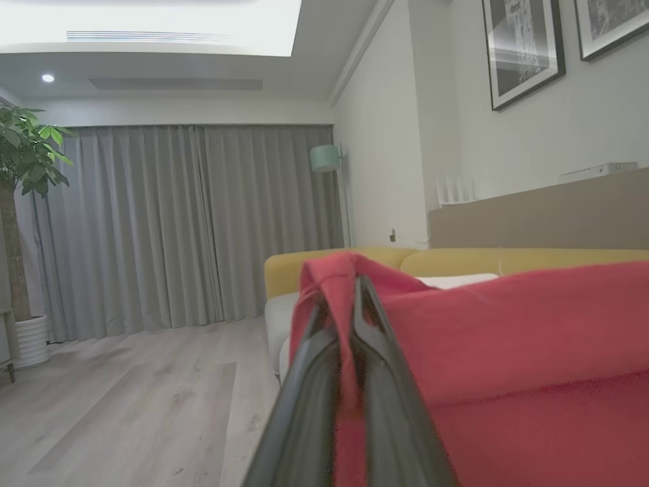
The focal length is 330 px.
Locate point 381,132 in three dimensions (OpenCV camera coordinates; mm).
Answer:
(422, -818, 2451)

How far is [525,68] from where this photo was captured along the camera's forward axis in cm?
140.6

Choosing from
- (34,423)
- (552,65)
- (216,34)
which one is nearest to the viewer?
(552,65)

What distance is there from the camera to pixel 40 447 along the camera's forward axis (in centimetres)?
136.1

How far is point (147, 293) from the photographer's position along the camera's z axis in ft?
10.957

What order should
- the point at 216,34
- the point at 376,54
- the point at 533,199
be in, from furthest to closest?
1. the point at 216,34
2. the point at 376,54
3. the point at 533,199

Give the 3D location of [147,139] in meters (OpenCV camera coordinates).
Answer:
(-1.732, -1.018, 3.376)

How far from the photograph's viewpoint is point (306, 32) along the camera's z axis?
2607mm

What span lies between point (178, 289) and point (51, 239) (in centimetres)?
122.3

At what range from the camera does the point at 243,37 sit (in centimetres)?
274.3

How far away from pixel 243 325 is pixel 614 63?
3125mm

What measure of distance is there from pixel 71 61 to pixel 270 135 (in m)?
1.729

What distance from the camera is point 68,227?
3.225 m

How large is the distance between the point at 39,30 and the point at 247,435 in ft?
10.239

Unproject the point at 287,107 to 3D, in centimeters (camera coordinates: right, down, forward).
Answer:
(-38.8, -145.0, 361.5)

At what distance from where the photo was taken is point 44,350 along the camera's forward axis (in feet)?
8.398

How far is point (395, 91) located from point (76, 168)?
3023 millimetres

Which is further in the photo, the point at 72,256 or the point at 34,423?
the point at 72,256

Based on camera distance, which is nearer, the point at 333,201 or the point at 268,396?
the point at 268,396

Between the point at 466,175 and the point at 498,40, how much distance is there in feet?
2.245

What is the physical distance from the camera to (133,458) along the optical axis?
123.5 centimetres

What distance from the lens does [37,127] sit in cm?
257.4
